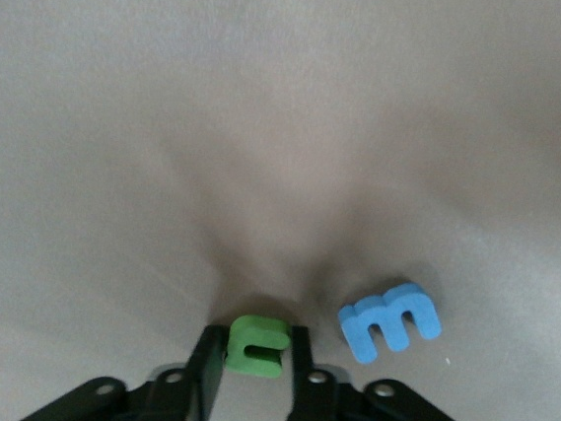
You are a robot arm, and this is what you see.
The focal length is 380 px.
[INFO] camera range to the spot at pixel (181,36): 12.1 cm
